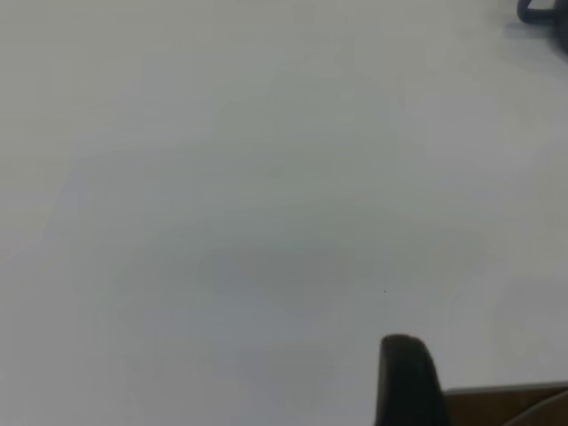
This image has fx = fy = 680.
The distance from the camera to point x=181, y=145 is five hundred fifty-one millimetres.
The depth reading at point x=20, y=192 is five hundred thirty-four millimetres.
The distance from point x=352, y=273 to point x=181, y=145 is one hundred seventy-four millimetres.
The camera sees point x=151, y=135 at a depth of five hundred fifty-five millimetres.
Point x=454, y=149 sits five hundred forty-five millimetres from the camera.
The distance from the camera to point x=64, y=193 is five hundred thirty-two millimetres.
